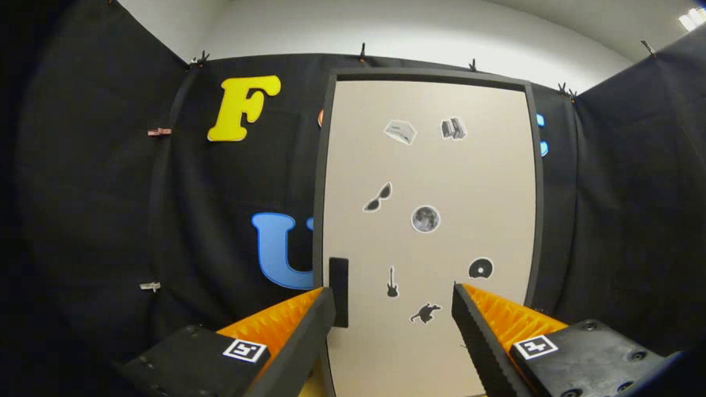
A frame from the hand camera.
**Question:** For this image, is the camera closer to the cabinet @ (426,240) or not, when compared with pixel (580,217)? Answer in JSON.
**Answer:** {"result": true}

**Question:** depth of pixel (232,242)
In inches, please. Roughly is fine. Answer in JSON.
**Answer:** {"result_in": 34}

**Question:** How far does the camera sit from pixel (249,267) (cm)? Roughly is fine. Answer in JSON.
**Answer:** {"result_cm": 85}

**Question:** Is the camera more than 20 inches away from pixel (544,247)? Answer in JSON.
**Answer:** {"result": true}

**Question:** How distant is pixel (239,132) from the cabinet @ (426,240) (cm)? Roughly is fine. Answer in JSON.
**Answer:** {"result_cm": 82}

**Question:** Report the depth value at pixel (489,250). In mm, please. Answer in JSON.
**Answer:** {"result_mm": 348}

